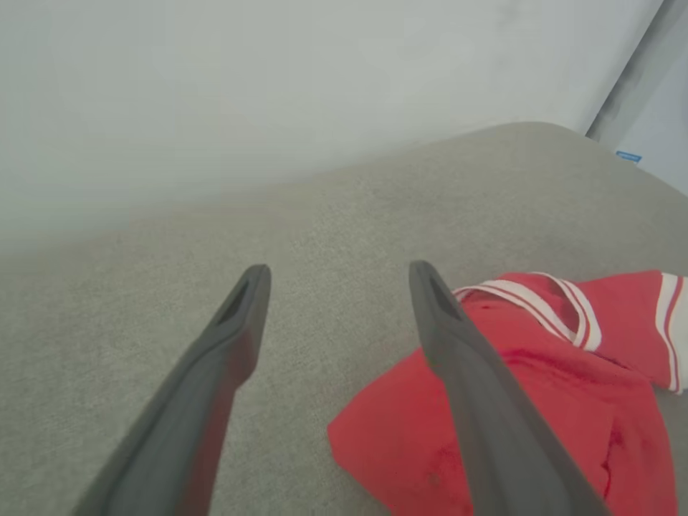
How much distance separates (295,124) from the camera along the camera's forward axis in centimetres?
52.4

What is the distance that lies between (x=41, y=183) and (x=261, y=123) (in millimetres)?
277

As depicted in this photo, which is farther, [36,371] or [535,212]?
[535,212]

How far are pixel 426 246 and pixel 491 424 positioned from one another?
10.31 inches

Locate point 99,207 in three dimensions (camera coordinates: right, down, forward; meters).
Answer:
(-0.324, -0.067, 0.465)

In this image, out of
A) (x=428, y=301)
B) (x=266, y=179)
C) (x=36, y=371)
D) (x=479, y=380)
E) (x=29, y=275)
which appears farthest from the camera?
(x=266, y=179)

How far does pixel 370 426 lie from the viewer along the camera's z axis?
0.590ft

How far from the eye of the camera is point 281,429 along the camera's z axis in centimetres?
21.0

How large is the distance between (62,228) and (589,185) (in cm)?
67.3

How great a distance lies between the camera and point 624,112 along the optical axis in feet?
3.10

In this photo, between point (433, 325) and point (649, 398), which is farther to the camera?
point (649, 398)

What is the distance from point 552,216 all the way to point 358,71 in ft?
1.13

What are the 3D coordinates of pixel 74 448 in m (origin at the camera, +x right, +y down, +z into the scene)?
(-0.152, 0.108, 0.198)

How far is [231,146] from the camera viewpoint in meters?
0.50

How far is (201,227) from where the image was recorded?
1.083 feet

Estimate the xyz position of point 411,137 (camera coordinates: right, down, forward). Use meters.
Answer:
(0.128, -0.232, 0.663)

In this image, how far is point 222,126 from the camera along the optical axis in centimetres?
47.4

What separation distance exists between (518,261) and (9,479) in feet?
1.24

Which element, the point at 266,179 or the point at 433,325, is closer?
the point at 433,325

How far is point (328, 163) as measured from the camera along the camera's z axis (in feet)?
1.99

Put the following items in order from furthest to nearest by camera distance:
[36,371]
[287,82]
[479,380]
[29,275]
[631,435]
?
[287,82], [29,275], [36,371], [631,435], [479,380]

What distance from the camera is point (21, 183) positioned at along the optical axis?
403 mm

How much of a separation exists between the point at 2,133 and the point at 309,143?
0.37 m
